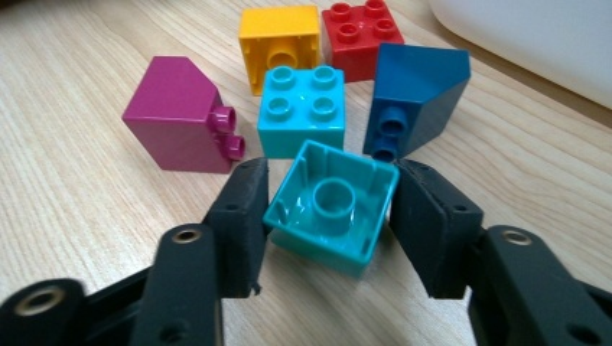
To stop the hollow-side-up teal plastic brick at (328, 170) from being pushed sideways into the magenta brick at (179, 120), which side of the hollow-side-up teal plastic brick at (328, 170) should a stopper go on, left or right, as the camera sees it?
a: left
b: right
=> a
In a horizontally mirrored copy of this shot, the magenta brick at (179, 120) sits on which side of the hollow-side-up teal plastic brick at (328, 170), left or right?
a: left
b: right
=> b
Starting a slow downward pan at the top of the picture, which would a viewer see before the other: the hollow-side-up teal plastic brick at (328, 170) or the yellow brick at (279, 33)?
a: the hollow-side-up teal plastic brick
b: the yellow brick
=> b
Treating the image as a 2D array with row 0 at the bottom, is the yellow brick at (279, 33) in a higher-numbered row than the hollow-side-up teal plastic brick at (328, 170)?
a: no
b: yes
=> b
